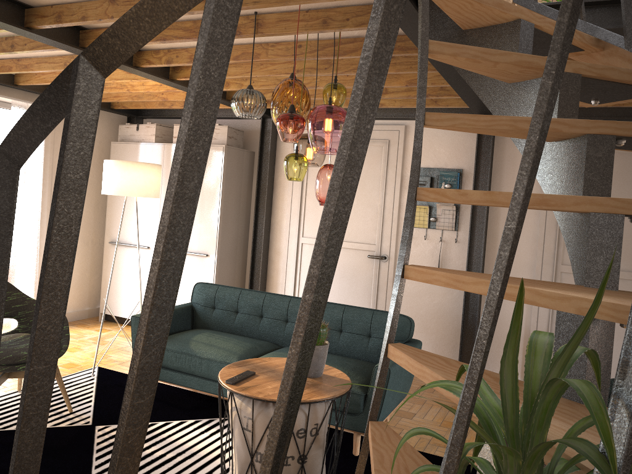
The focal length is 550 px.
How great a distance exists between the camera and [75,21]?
298cm

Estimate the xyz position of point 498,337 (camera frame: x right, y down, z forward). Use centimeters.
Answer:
(162, 110, 485)

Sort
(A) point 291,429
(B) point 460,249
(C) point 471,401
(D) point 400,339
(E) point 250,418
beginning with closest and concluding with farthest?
(C) point 471,401, (A) point 291,429, (E) point 250,418, (D) point 400,339, (B) point 460,249

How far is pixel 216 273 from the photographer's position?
5445 mm

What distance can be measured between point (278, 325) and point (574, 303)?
10.1ft

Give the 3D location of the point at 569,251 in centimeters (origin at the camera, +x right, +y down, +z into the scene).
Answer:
(76, 11, 164)

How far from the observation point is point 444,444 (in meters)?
3.54

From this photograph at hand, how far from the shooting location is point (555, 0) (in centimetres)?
466

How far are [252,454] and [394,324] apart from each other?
4.31 feet

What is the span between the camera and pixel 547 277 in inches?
183

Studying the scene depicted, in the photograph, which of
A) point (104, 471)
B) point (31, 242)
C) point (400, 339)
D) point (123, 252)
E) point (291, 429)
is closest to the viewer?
point (291, 429)

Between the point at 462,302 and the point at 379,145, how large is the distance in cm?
167

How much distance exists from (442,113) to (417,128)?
9 cm

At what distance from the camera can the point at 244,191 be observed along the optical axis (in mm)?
5801

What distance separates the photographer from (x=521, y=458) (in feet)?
2.63

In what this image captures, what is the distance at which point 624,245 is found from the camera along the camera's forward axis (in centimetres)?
444

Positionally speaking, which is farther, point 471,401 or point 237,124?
point 237,124

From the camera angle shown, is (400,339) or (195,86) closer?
(195,86)

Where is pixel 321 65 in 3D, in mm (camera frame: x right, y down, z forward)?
(40, -1019, 3747)

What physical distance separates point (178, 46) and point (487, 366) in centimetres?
370

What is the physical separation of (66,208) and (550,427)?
928mm

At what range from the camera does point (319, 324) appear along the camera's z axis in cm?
64

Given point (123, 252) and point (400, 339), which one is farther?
point (123, 252)
